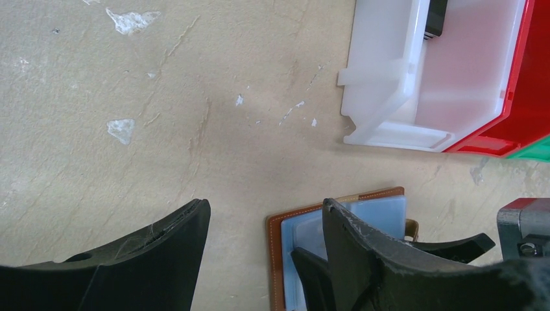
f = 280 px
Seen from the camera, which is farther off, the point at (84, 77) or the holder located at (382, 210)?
The holder located at (382, 210) is the more distant one.
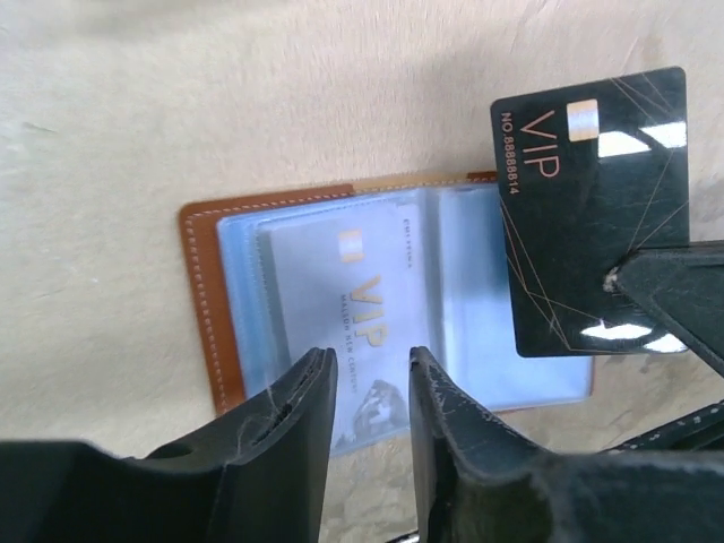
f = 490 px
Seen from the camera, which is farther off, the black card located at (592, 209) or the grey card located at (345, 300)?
The grey card is the more distant one.
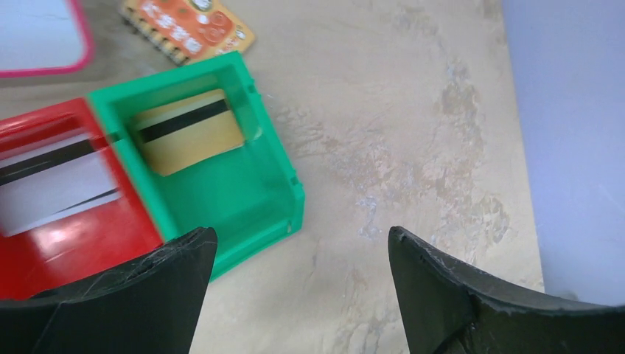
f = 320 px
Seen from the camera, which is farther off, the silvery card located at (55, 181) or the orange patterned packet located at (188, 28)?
The orange patterned packet is the more distant one.
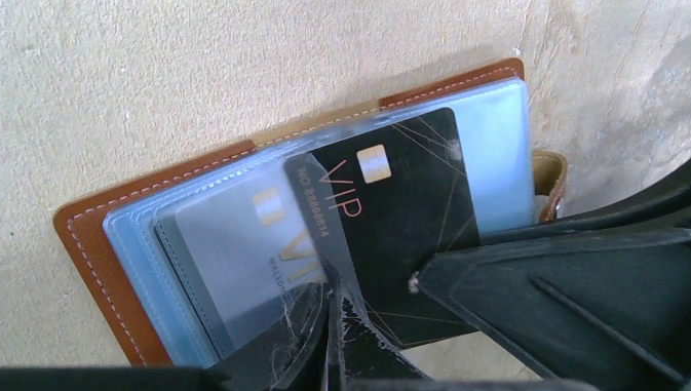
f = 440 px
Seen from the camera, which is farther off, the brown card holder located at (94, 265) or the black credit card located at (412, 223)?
The black credit card is the more distant one.
